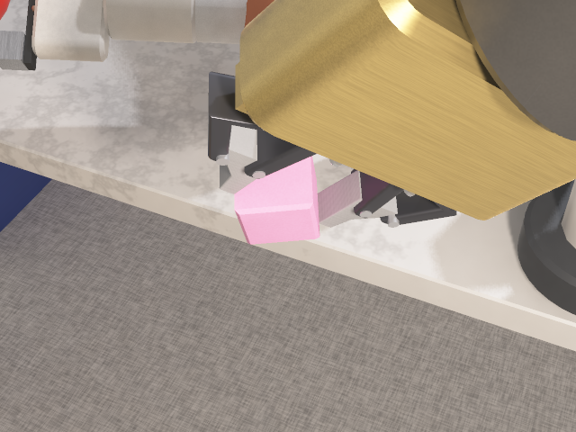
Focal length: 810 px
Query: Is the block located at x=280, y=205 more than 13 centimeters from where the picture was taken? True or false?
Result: True.
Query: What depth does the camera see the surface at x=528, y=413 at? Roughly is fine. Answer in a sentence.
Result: Relative to the camera, the surface at x=528, y=413 sits at a depth of 156 centimeters.
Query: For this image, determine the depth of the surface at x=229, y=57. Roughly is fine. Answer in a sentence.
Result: The camera is separated from the surface at x=229, y=57 by 83 centimeters.
